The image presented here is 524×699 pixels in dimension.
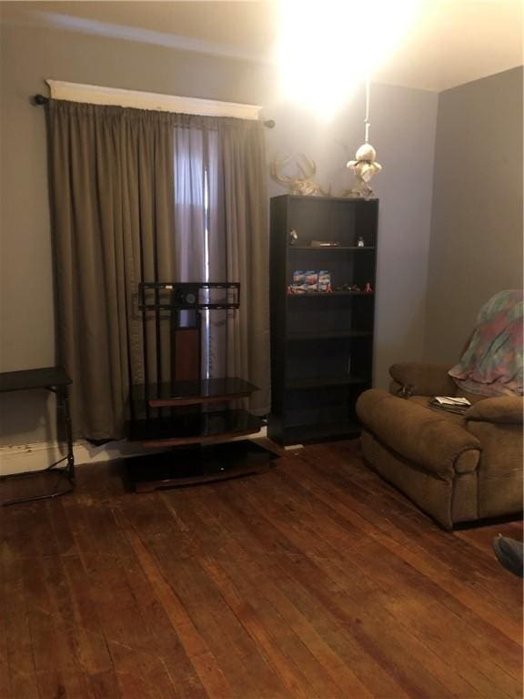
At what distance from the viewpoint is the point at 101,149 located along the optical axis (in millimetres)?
3238

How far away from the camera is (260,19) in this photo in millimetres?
3000

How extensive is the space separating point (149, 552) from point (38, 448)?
4.18ft

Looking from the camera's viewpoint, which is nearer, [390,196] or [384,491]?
[384,491]

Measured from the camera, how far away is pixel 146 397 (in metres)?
3.24

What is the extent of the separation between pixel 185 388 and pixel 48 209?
132 centimetres

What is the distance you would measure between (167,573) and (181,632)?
0.38m

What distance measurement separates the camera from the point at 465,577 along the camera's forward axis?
2.38 m

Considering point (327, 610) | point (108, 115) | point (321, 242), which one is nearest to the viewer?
point (327, 610)

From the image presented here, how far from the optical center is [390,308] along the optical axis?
4457 mm

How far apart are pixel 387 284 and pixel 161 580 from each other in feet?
9.56

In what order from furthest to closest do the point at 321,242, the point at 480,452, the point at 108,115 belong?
the point at 321,242, the point at 108,115, the point at 480,452

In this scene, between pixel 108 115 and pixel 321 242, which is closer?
pixel 108 115

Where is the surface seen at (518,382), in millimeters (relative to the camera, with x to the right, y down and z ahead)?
(1413, 183, 3086)

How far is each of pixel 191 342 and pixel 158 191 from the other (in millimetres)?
942

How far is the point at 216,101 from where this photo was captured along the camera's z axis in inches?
141

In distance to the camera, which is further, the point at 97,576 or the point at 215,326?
the point at 215,326

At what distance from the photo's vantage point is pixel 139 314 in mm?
3471

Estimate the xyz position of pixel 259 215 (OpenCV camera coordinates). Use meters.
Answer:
(-0.02, -0.89, 3.70)

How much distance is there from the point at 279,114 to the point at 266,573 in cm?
293

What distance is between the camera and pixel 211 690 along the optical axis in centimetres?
176

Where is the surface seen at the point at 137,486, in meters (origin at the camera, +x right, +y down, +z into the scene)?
(-0.70, 0.77, 3.16)

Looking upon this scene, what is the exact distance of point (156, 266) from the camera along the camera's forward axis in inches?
137
